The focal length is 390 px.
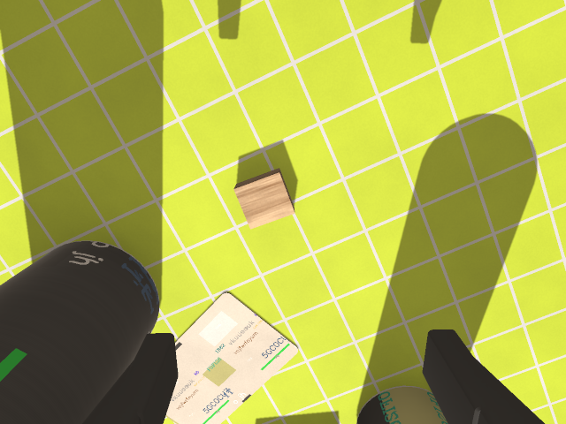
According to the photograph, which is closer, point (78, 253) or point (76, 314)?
point (76, 314)

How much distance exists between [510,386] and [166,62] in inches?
9.95

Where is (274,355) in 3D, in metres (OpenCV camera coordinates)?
(-0.005, 0.080, 0.217)

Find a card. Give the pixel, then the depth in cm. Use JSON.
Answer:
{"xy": [225, 361], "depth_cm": 21.8}

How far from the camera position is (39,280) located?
0.151 meters

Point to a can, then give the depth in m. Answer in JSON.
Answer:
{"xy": [71, 330], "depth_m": 0.136}

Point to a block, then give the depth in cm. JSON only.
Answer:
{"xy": [264, 199], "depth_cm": 18.0}

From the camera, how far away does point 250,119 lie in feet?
0.595

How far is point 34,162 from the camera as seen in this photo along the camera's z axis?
0.612 feet

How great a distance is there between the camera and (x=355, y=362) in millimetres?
219

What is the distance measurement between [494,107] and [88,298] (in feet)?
0.637

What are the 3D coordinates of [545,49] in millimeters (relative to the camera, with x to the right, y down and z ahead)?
(116, -72, 173)

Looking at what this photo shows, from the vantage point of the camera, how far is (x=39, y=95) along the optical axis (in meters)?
0.178

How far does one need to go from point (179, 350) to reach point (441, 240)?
0.498ft

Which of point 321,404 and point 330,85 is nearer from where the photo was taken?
point 330,85

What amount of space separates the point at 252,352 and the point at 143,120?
0.439 ft

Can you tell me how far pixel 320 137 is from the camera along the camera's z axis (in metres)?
0.184

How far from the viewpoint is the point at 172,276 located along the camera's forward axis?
0.204 meters

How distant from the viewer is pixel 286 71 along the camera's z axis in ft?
0.575

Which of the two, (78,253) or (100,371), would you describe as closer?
(100,371)
